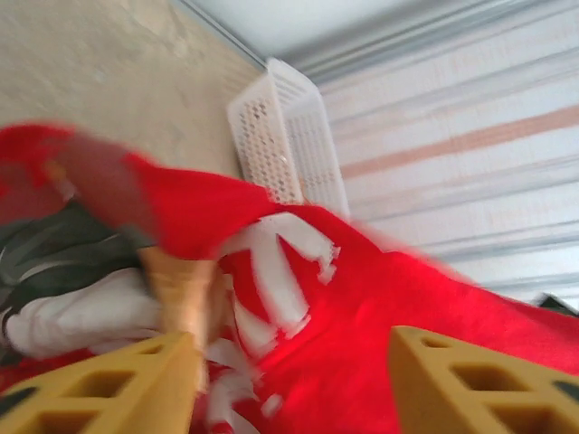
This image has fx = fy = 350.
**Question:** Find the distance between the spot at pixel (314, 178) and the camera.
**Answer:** 74.1cm

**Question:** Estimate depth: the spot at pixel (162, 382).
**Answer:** 7.2cm

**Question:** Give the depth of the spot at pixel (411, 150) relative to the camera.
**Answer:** 75.8cm

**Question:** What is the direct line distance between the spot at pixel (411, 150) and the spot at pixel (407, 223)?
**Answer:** 15.8cm

